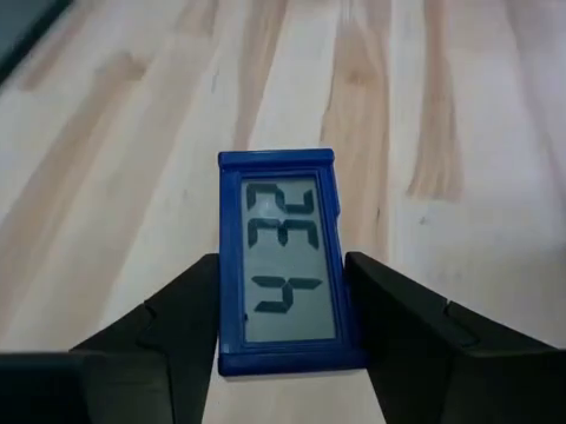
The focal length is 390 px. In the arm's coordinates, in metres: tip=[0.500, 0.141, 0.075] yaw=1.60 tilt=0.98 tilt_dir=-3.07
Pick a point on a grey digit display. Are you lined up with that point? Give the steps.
Grey digit display: at (287, 280)
Where the gripper would land if lowered vertically: (292, 277)
Gap right in the image ≈ -0.001 m
Gap up in the image ≈ -0.007 m
Image right, in the arm's axes = (cos(yaw), sin(yaw)) = (cos(1.60), sin(1.60)) = (-0.029, 1.000)
Image up, in the arm's axes = (-sin(yaw), cos(yaw)) = (-1.000, -0.029)
Move = gap right × image right + gap up × image up = -0.001 × (-0.029, 1.000) + (-0.007) × (-1.000, -0.029) = (0.007, -0.001) m
Goal = tip + move = (0.500, 0.141) + (0.007, -0.001) = (0.507, 0.140) m
Distance to move = √(0.007² + (-0.001)²) = 0.007 m
Lined up (within 0.02 m)? 0.007 < 0.02, so yes
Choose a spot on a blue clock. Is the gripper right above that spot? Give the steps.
Blue clock: at (287, 316)
Where the gripper would land if lowered vertically: (292, 277)
Gap right in the image ≈ -0.002 m
Gap up in the image ≈ -0.016 m
Image right, in the arm's axes = (cos(yaw), sin(yaw)) = (cos(1.60), sin(1.60)) = (-0.029, 1.000)
Image up, in the arm's axes = (-sin(yaw), cos(yaw)) = (-1.000, -0.029)
Move = gap right × image right + gap up × image up = -0.002 × (-0.029, 1.000) + (-0.016) × (-1.000, -0.029) = (0.016, -0.002) m
Goal = tip + move = (0.500, 0.141) + (0.016, -0.002) = (0.516, 0.139) m
Distance to move = √(0.016² + (-0.002)²) = 0.016 m
Lined up (within 0.02 m)? 0.016 < 0.02, so yes
